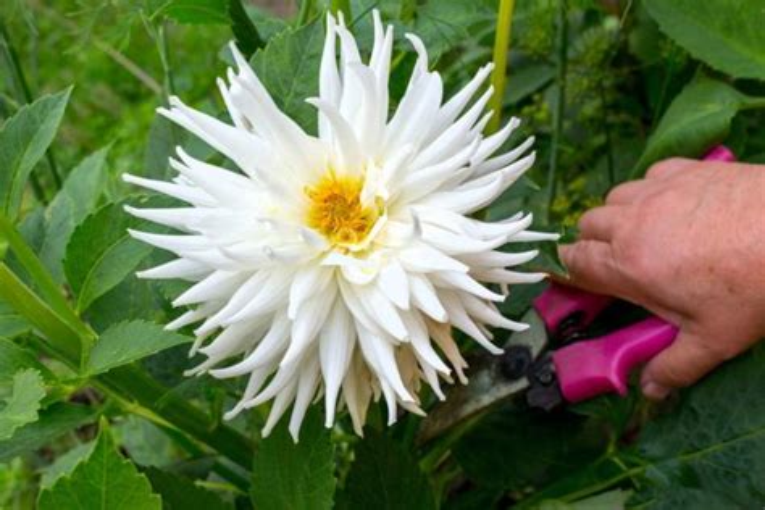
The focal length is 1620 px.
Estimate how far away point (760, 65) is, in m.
0.826
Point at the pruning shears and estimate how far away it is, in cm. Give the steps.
Location: (562, 362)
Edge pixels: (420, 439), (733, 158)
Size in pixels = √((733 - 420)² + (439 - 158)²) = 421 px
Physical size ≈ 20.7 cm
Distance from the camera = focal length · physical size / size in pixels = 1620 · 20.7 / 421 = 79.7 cm
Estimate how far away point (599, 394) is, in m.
0.805
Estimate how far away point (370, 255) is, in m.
0.657
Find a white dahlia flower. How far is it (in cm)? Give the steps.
Location: (341, 236)
Edge pixels: (209, 372), (489, 65)
Size in pixels = √((489 - 209)² + (372 - 65)²) = 416 px
Physical size ≈ 16.9 cm
Distance from the camera = focal length · physical size / size in pixels = 1620 · 16.9 / 416 = 65.8 cm
